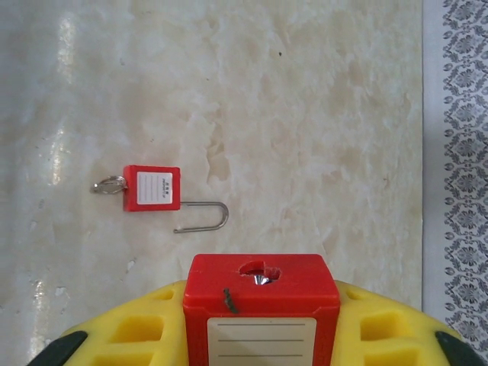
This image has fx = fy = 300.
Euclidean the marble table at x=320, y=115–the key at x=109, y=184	0.279 m
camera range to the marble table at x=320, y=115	0.402 m
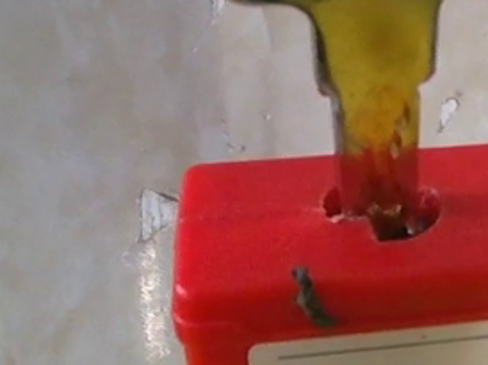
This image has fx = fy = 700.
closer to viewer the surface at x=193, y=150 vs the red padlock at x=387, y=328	the red padlock at x=387, y=328
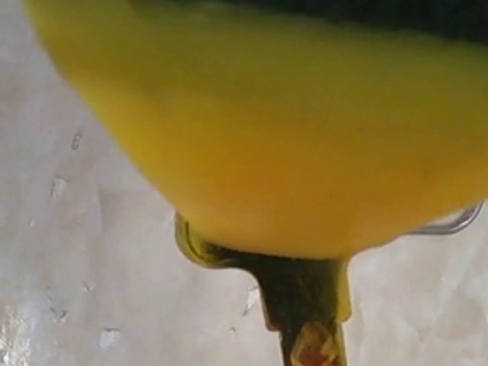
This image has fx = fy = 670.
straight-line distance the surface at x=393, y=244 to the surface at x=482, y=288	0.052 m
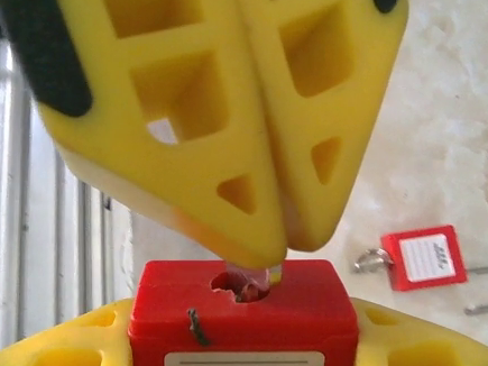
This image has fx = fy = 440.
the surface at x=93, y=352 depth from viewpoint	0.069 m
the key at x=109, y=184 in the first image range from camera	0.253 m
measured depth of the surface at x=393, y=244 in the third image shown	0.267 m
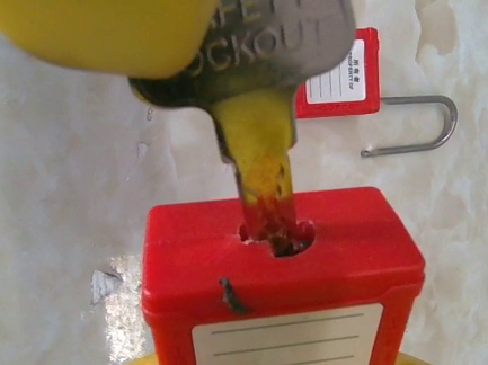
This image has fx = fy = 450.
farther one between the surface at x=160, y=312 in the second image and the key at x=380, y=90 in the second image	the surface at x=160, y=312 in the second image
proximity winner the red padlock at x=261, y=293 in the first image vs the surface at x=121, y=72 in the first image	the red padlock at x=261, y=293 in the first image
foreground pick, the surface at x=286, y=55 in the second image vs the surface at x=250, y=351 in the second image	the surface at x=250, y=351 in the second image
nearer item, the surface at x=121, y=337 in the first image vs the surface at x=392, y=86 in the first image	the surface at x=121, y=337 in the first image
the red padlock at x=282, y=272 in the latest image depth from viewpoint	0.058 m
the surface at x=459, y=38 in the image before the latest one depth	0.354 m
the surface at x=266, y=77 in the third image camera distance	0.036 m
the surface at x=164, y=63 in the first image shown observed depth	0.285 m
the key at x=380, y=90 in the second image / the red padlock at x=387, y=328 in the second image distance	0.021 m
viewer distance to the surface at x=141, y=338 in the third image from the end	0.238 m
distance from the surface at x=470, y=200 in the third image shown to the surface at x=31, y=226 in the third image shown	0.196 m
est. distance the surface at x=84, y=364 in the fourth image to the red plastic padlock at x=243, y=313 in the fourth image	0.026 m
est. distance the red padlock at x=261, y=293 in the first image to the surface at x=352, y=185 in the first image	0.394 m
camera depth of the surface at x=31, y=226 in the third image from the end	0.223 m
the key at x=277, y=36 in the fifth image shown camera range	0.046 m
